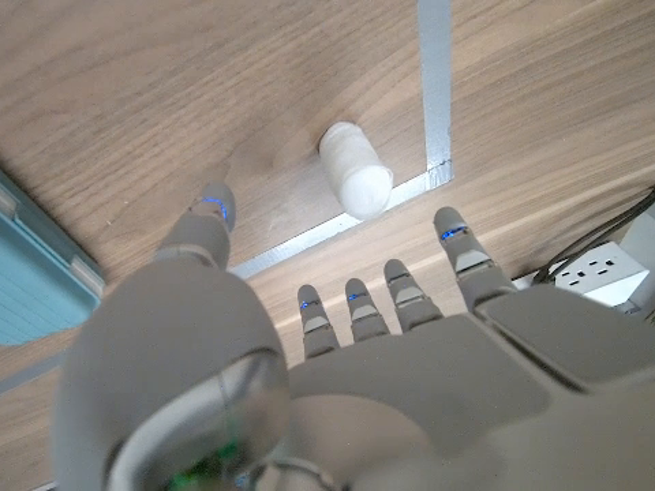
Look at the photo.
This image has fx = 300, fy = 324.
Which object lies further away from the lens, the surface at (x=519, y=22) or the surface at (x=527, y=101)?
The surface at (x=527, y=101)
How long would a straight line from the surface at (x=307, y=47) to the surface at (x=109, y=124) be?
~0.12m
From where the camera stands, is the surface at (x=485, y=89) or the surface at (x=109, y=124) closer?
The surface at (x=109, y=124)
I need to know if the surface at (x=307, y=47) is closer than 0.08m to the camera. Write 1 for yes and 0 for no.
0
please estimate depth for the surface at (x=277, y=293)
~0.30m
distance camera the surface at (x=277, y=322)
~0.34m
